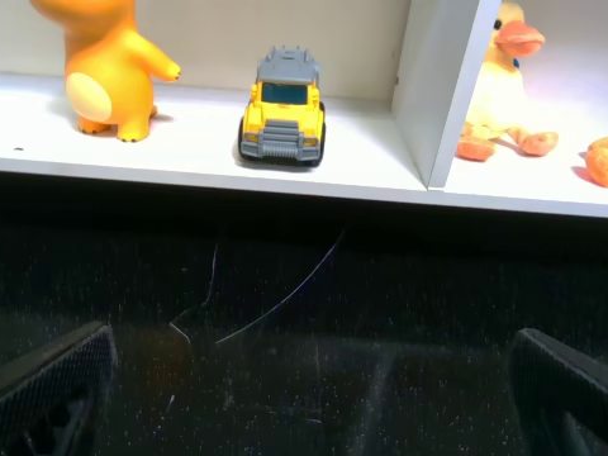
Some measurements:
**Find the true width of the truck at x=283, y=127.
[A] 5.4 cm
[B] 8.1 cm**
A

